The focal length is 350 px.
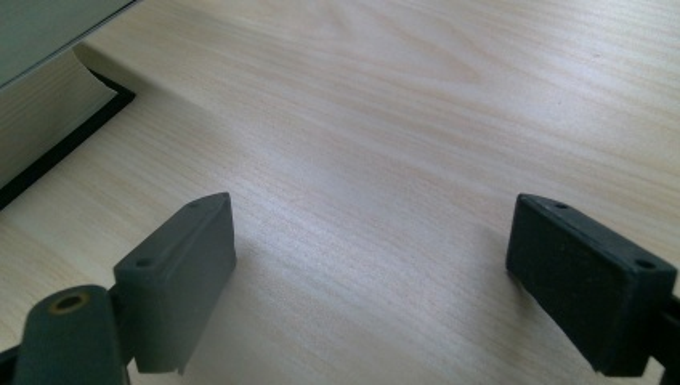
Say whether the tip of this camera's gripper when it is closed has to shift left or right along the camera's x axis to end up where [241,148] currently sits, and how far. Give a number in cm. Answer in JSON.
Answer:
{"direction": "left", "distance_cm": 4.3}

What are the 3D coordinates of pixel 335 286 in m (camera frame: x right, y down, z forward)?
(-0.001, 0.027, 0.099)

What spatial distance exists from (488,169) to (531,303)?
45 millimetres

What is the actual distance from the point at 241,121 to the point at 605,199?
0.417 feet

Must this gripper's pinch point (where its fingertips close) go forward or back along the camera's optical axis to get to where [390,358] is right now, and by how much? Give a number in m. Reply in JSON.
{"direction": "back", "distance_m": 0.022}

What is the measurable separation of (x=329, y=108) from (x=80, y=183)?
8.9cm

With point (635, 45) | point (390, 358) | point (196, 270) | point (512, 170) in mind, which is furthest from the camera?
point (635, 45)

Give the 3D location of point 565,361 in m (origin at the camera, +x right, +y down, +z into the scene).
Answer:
(0.059, 0.044, 0.090)

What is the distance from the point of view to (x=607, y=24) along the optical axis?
154 mm

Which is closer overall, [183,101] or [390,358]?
[390,358]

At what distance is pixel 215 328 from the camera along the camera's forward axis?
9.4 centimetres

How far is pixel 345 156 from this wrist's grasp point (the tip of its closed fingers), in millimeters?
22

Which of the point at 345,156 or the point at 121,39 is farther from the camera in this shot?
the point at 121,39

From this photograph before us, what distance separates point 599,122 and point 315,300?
0.396ft

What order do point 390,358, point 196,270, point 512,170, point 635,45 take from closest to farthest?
1. point 196,270
2. point 390,358
3. point 512,170
4. point 635,45

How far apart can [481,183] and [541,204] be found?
0.120 feet

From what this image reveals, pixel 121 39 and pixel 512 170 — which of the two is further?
pixel 121 39

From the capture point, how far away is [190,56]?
14.5cm

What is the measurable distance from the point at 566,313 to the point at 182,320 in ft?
0.249

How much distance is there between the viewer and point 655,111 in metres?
0.130

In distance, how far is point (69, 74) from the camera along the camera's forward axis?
0.113m

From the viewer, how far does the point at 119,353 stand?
47mm

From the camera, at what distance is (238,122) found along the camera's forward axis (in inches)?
5.05

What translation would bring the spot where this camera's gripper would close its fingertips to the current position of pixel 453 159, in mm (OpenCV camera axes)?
(30, -18, 8)

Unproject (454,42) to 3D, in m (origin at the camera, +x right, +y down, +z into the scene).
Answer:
(0.049, -0.064, 0.149)

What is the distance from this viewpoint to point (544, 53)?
14.6 cm

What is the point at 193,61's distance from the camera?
0.144m
